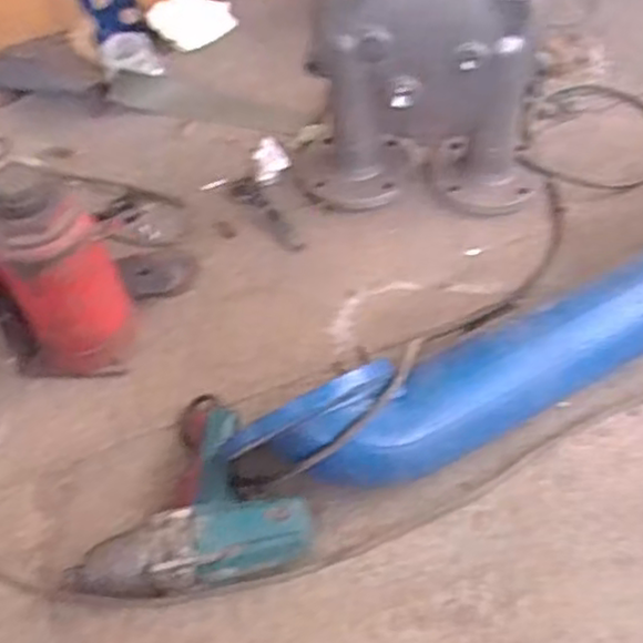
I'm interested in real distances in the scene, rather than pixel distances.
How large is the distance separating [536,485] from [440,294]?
1.003 feet

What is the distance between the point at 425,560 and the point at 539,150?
0.709 meters

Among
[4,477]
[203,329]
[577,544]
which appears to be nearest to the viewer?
[577,544]

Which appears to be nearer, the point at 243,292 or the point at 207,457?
the point at 207,457

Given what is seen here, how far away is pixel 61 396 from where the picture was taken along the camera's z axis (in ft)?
3.271

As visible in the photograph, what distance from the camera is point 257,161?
48.49 inches

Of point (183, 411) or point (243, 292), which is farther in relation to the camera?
point (243, 292)

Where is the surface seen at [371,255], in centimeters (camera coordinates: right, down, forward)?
(7.2, -9.3, 110.1)

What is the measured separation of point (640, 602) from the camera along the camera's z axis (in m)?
0.754

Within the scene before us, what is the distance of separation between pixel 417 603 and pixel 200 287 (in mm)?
540

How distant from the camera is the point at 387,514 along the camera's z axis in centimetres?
84.6

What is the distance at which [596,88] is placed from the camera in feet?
4.220

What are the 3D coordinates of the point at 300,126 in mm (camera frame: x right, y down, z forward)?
(-32, -314, 1280)

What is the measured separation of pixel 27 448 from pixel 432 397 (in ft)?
1.628

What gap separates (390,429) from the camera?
794 mm

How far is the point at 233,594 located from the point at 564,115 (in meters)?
0.919

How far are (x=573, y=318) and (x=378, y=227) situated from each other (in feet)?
1.195

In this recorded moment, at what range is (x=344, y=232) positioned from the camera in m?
1.130

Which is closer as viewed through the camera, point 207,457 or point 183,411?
point 207,457

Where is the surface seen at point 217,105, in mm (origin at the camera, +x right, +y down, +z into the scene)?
(-172, -360, 1337)

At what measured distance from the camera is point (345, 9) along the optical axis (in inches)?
38.59

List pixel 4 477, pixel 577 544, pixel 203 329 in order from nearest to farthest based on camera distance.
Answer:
1. pixel 577 544
2. pixel 4 477
3. pixel 203 329

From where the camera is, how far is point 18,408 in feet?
3.242
